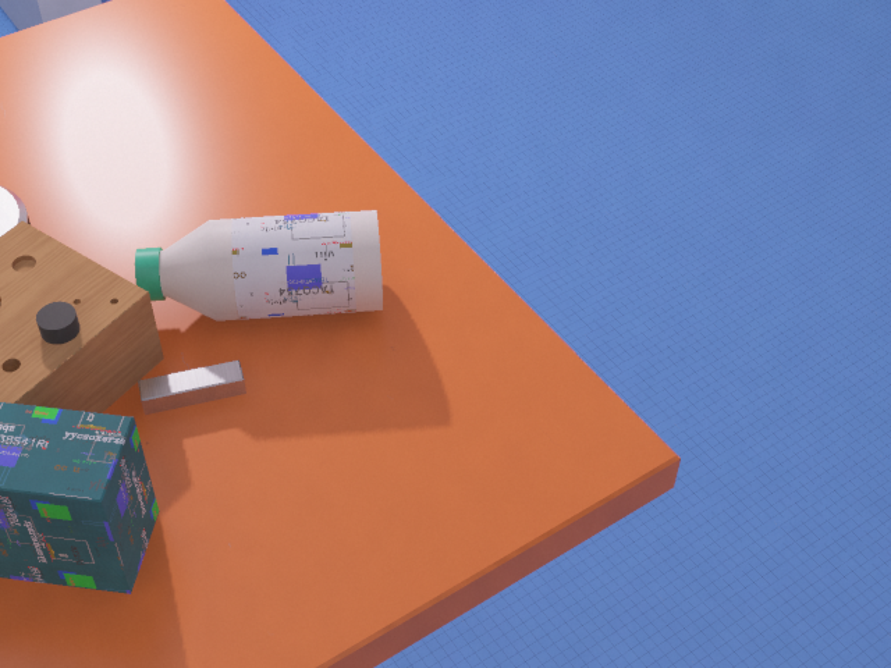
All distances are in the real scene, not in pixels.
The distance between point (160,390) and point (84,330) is 53 mm.
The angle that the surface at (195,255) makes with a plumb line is 52°.
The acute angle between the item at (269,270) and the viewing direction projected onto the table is 83°.
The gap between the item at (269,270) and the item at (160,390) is 28 mm.
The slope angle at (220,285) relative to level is 63°.
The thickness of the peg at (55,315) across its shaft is 20 mm.
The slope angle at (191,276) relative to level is 58°.
